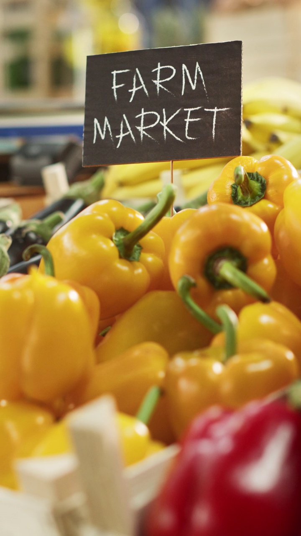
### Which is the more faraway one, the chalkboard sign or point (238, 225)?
chalkboard sign

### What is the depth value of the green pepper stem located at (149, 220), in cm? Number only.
60.9

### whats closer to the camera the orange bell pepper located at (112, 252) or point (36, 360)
point (36, 360)

